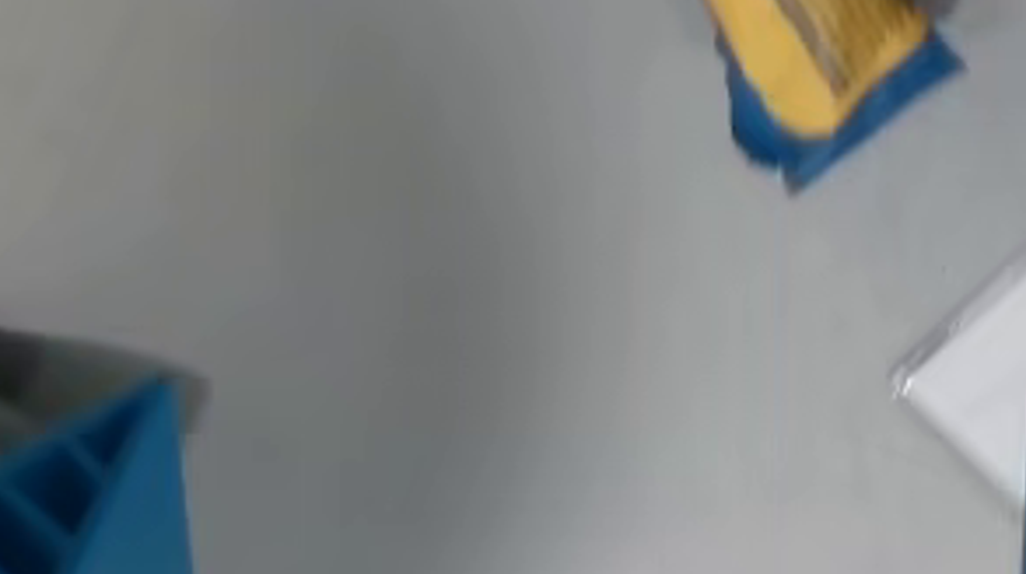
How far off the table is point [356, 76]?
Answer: 0.0 in.
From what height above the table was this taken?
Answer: 15.1 in.
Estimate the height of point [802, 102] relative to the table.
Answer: 1.2 in.
